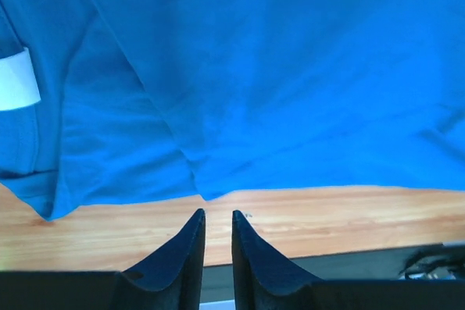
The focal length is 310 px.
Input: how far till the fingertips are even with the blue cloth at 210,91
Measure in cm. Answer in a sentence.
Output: Ignoring sideways offset, the blue cloth at 210,91 is ahead of the fingertips along the tool axis by 5.3cm.
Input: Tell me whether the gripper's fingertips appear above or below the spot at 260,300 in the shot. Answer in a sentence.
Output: In the shot, the gripper's fingertips are above the spot at 260,300.
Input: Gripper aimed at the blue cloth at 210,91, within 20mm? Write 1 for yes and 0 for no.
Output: 0
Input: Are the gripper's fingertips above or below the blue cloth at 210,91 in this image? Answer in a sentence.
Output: The gripper's fingertips appear below the blue cloth at 210,91 in the image.
